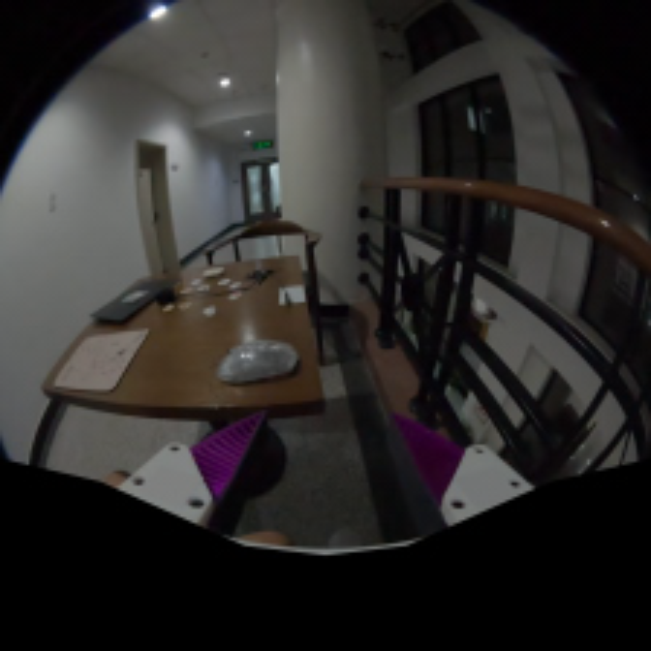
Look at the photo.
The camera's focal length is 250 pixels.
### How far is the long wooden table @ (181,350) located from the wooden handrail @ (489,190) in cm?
69.0

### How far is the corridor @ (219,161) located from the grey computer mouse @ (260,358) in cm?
657.8

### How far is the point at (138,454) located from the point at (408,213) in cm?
602.9

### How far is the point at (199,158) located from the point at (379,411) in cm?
529.3

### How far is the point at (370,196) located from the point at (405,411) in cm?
138.9

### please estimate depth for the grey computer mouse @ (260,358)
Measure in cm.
37.6

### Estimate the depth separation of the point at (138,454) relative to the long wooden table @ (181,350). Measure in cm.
47.5

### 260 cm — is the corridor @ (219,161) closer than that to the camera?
No

